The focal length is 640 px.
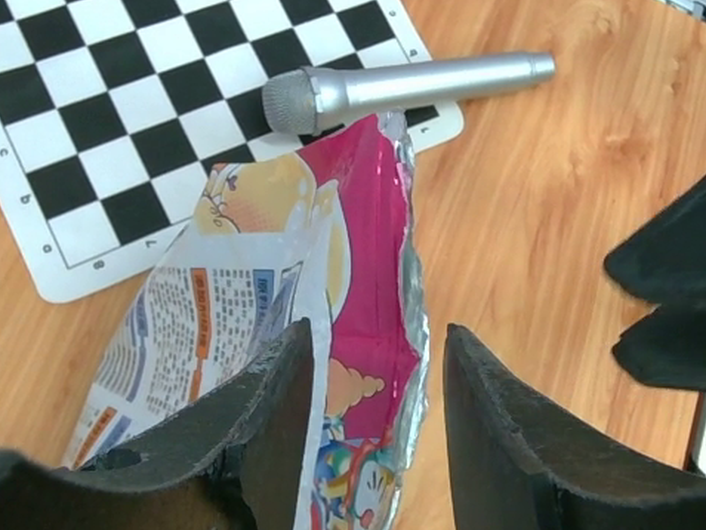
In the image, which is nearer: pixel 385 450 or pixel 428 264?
pixel 385 450

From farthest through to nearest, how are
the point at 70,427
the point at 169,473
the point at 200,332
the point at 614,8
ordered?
1. the point at 614,8
2. the point at 70,427
3. the point at 200,332
4. the point at 169,473

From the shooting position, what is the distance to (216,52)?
490 mm

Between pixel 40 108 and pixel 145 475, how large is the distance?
1.507ft

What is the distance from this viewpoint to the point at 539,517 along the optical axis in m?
0.060

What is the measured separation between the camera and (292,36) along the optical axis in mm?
504

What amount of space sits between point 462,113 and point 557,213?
0.112 meters

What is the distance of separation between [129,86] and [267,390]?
42.8 cm

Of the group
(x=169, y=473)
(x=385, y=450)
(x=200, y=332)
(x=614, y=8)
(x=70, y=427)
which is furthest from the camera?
(x=614, y=8)

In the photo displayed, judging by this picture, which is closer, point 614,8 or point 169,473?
point 169,473

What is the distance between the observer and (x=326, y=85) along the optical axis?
0.446 m

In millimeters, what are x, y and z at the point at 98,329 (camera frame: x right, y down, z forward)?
(-170, 43, 435)

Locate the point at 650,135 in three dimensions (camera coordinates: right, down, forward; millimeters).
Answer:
(258, -112, 540)

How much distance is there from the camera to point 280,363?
0.114 m

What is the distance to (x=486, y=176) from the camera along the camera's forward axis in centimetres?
50.6

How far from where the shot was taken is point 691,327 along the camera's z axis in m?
0.147

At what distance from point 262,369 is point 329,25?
45.1 centimetres

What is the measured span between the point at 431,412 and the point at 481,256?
12.4 cm

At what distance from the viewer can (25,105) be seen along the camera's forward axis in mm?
457

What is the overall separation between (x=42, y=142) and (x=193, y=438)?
434 mm

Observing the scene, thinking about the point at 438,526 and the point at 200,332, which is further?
the point at 438,526

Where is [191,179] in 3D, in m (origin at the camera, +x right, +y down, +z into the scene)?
(-0.116, -0.061, 0.466)

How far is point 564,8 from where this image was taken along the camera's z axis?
554mm
